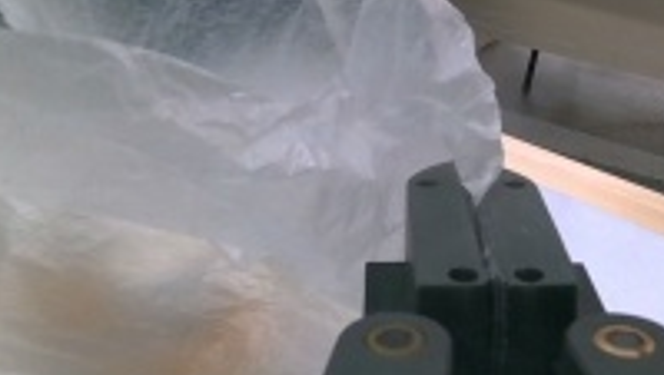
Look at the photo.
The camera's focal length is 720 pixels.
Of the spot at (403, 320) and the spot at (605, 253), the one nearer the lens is the spot at (403, 320).
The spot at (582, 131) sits 187.7 cm from the camera.
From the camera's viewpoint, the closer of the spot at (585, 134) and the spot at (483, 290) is the spot at (483, 290).
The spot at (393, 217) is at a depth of 15.5 cm.
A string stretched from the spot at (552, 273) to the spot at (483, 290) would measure 0.8 cm.
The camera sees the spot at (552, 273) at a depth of 8.0 cm.
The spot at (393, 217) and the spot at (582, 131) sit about 185.0 cm from each other.
